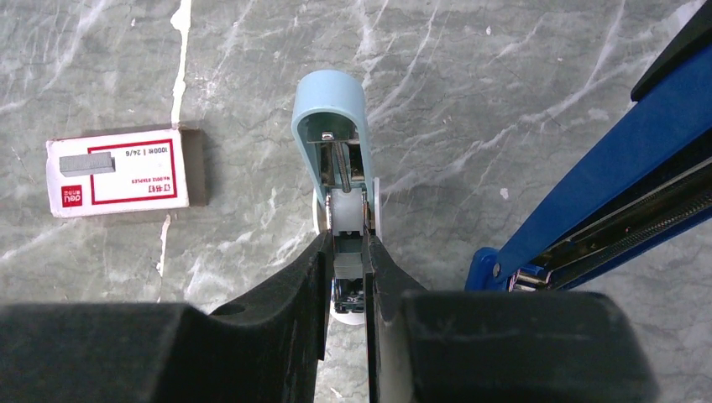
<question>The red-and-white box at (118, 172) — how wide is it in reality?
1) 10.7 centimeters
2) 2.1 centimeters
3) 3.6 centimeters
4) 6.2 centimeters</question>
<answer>3)</answer>
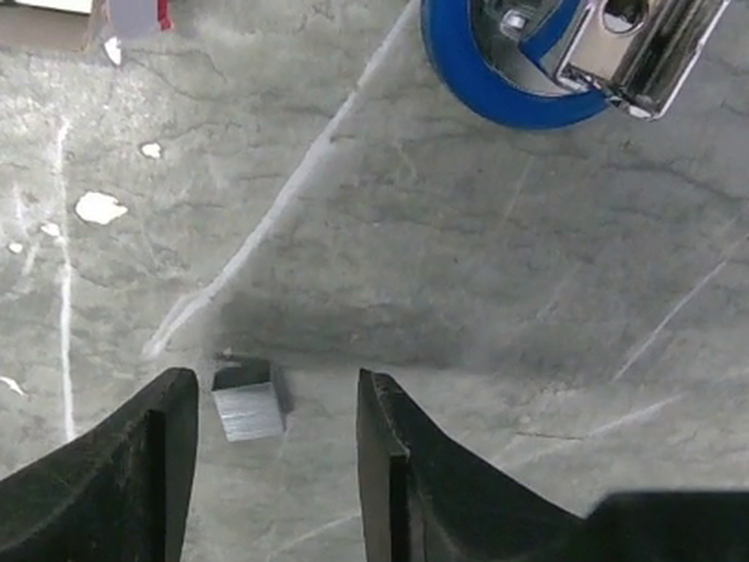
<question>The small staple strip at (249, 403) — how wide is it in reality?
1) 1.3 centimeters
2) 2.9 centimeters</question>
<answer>1)</answer>
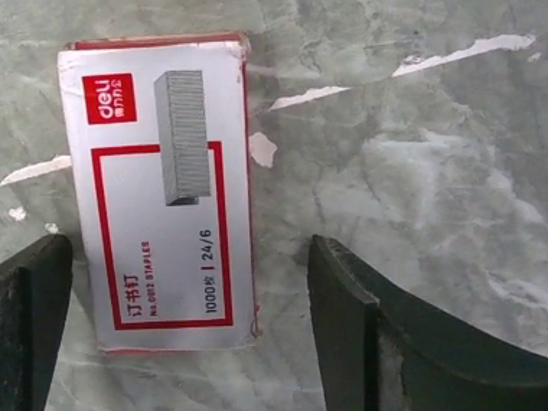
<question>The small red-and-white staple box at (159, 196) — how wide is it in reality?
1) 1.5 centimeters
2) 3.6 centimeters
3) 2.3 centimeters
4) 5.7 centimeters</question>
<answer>2)</answer>
